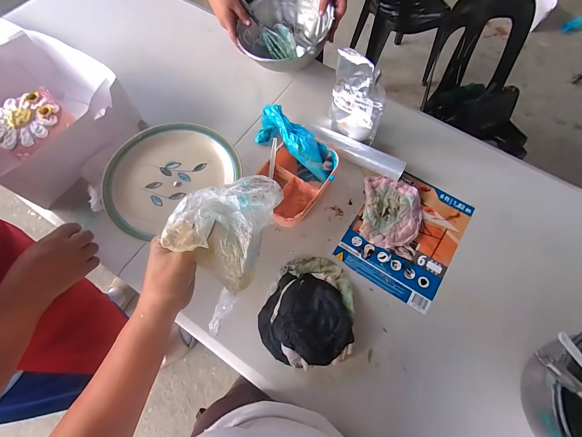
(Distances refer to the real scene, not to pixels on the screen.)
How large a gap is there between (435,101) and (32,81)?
1.427m

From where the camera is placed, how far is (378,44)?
166.8 cm

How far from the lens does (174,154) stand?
0.597 meters

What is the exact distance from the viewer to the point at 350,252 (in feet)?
2.035

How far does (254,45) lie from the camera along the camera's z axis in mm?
798

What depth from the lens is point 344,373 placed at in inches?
20.97

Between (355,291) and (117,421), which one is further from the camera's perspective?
(355,291)

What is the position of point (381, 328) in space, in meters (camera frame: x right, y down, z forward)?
(0.178, 0.215, 0.559)

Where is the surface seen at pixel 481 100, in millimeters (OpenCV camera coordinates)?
(731, -453, 1096)

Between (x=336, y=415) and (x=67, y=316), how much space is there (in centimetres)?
54.4

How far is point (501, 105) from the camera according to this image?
113.6 cm

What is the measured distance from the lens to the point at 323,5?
703 mm

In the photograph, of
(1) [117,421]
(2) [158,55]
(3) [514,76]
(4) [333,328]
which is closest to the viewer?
(1) [117,421]

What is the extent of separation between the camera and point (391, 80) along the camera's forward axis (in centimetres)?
211.2

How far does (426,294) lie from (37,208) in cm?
86.0

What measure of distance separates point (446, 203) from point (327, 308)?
39.2cm

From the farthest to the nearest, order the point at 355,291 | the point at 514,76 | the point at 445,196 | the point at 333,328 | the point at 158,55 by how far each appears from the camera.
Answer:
1. the point at 514,76
2. the point at 158,55
3. the point at 445,196
4. the point at 355,291
5. the point at 333,328

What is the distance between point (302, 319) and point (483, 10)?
1205 mm

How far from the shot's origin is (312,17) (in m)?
0.790

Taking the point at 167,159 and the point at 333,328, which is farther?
the point at 167,159

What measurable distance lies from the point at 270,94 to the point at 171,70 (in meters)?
0.688

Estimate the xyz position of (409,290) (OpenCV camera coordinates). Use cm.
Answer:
(24.7, 15.0, 59.2)

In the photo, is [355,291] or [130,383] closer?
[130,383]
